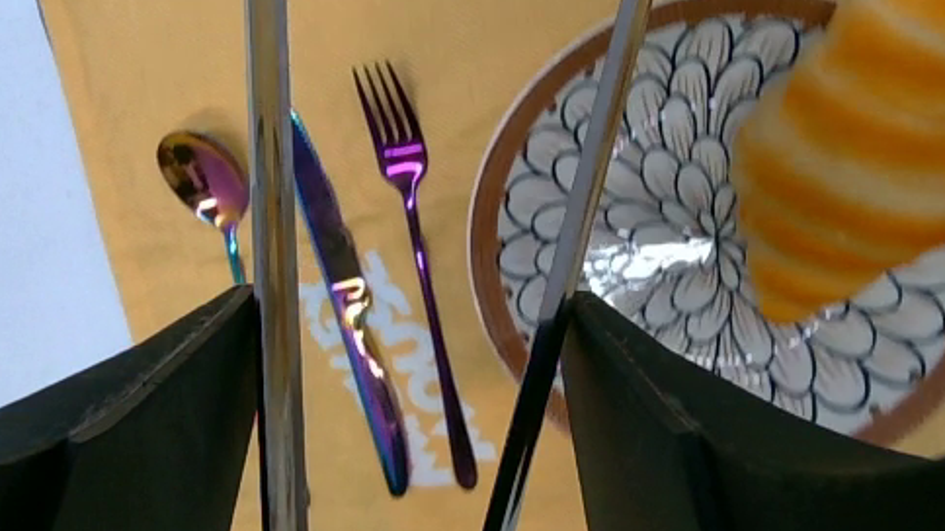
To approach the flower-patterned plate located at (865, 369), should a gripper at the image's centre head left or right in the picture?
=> right
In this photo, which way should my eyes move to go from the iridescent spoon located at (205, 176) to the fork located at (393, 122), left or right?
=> right
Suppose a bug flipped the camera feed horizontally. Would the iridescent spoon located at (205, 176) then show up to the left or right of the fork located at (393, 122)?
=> right
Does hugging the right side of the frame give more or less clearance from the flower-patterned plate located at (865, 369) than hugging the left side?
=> less
